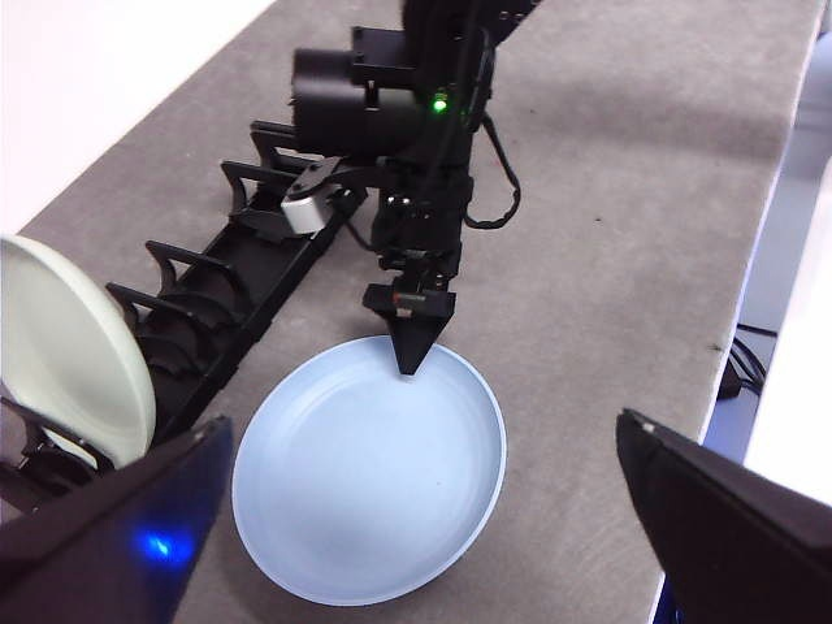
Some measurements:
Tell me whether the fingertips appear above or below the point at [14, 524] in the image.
Above
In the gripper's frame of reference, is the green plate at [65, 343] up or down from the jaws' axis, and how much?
11.3 centimetres down
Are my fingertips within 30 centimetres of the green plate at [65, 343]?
No
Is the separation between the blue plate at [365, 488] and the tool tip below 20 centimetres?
No
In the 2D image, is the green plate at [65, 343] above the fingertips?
Yes
